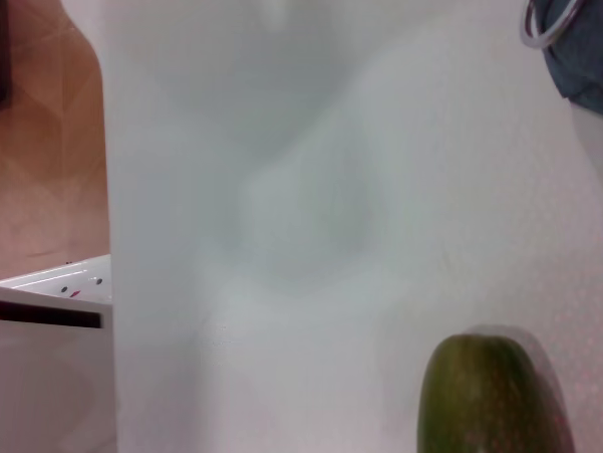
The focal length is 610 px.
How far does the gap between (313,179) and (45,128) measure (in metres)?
1.21

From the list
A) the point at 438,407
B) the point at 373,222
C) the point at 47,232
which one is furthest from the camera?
the point at 47,232

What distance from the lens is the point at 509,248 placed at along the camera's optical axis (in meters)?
0.23

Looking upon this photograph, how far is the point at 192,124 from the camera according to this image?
30.3cm

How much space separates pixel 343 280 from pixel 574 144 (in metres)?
0.10

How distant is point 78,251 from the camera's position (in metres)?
1.26

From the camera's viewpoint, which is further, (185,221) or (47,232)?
(47,232)

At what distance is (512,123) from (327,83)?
84 mm

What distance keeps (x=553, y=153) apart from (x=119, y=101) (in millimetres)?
213

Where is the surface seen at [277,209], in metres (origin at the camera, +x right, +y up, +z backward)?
(-0.011, 0.008, -0.278)

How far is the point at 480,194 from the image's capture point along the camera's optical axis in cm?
23.8

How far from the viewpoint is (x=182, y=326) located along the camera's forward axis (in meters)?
0.29

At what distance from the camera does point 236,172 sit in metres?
0.29

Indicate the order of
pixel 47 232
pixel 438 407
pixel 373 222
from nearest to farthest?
pixel 438 407 → pixel 373 222 → pixel 47 232

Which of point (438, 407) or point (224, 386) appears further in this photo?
point (224, 386)

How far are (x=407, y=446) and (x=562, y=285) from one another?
86 mm

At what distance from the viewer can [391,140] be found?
25.8cm

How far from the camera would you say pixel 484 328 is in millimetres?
232

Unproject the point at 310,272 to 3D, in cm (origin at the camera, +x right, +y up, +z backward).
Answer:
(0.4, -2.0, -26.8)

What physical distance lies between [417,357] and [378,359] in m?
0.02

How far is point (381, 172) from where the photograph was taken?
0.848ft

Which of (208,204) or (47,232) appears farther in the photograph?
(47,232)

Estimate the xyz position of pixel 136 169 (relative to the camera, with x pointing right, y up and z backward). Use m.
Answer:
(-0.084, 0.029, -0.313)
